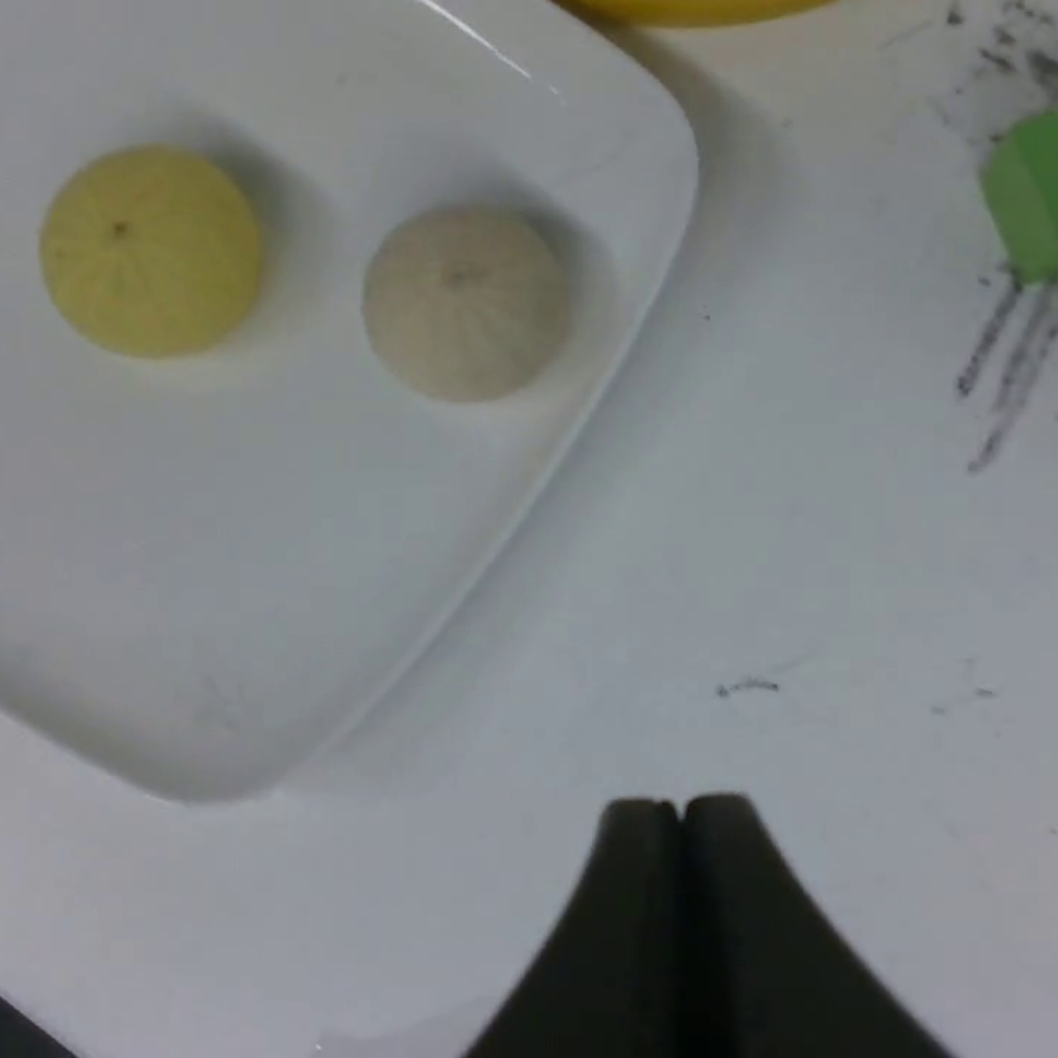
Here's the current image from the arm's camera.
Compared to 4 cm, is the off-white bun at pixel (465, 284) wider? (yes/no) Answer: Yes
